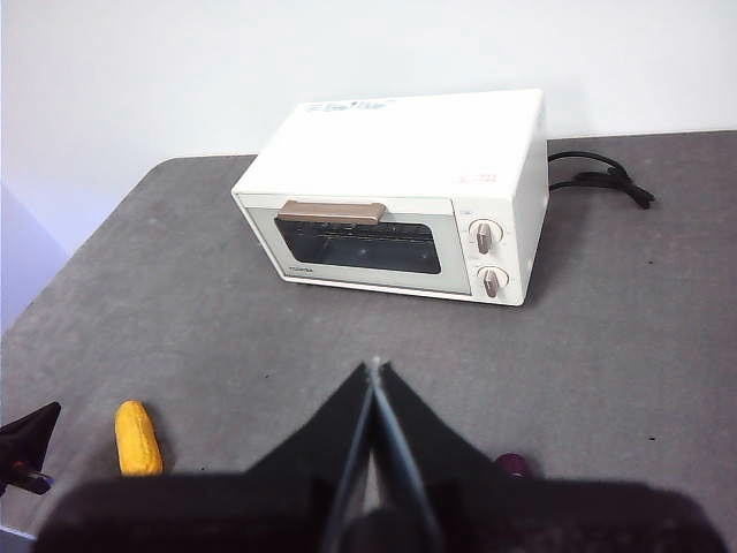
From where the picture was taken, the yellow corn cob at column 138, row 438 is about 646 mm away.
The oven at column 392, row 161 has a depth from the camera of 617 mm.
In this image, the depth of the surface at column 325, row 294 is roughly 784 mm.
